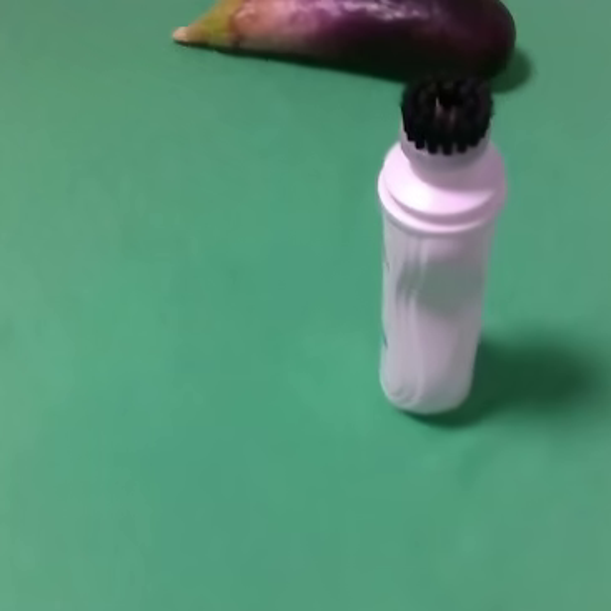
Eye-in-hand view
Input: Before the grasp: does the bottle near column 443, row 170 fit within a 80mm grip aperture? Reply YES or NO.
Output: YES
